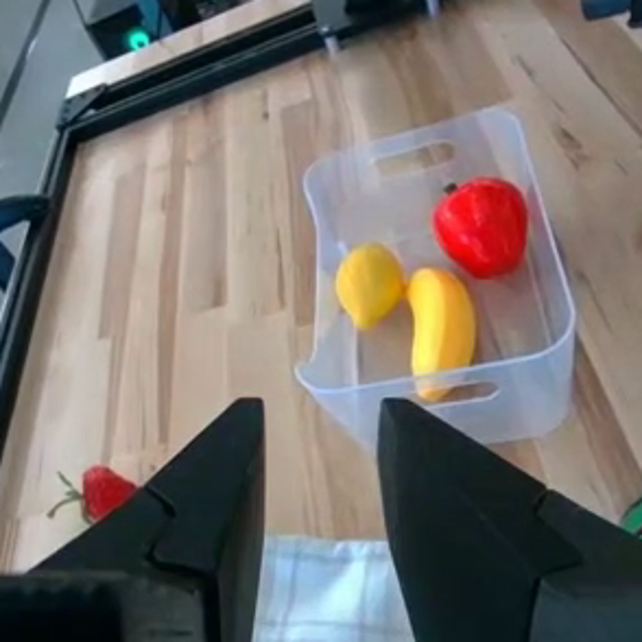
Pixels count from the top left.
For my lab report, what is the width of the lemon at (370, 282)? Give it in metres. 0.049 m
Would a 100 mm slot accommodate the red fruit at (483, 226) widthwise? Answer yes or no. Yes
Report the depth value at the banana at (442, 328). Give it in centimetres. 42.1 cm
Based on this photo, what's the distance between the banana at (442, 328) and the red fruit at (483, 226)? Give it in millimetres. 71 mm
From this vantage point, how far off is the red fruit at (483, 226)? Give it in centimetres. 43.5 cm
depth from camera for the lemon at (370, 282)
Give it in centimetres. 46.8 cm
